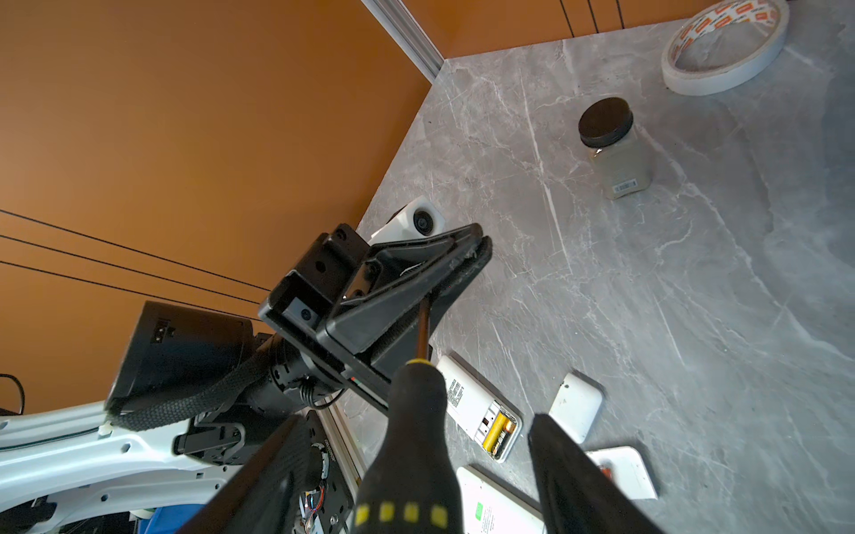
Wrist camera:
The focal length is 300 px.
1. Gripper's leading side when heading for the jar, camera view: right or left?
Right
2. If the photo were flipped vertically, which side would the jar be on, right or left?
Right
